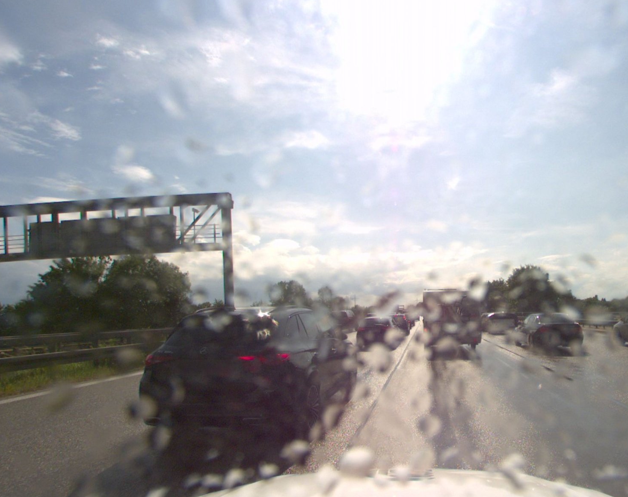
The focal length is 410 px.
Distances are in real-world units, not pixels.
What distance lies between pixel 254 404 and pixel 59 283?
47.0m

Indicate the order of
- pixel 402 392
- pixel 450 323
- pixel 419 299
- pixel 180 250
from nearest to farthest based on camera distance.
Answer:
pixel 402 392 < pixel 450 323 < pixel 419 299 < pixel 180 250

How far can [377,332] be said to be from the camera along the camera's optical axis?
17045mm

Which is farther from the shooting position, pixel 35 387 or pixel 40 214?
pixel 40 214

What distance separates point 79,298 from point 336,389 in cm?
4401

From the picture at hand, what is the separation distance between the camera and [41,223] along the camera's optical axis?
27260 mm

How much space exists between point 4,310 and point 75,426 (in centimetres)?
8737

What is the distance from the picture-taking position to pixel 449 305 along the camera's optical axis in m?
14.1

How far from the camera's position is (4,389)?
31.9 ft

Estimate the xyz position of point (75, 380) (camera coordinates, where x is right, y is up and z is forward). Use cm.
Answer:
(-573, -329, 1118)

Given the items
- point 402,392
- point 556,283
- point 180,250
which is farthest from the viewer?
point 556,283

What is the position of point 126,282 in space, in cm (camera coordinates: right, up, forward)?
(-1990, -411, 5065)

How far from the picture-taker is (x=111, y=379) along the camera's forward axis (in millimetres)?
11267

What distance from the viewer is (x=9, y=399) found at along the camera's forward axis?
903cm

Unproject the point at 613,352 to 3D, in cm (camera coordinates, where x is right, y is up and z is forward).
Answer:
(1029, -342, 1231)

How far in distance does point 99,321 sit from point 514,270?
5801cm

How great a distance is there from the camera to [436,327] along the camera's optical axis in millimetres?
14348

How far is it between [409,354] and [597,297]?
174 ft

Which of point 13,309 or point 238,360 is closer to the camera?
point 238,360

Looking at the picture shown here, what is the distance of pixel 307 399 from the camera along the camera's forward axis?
16.1 ft

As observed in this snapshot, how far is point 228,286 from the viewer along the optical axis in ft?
75.1

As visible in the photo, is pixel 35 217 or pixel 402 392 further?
pixel 35 217

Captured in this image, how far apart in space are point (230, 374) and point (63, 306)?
1854 inches
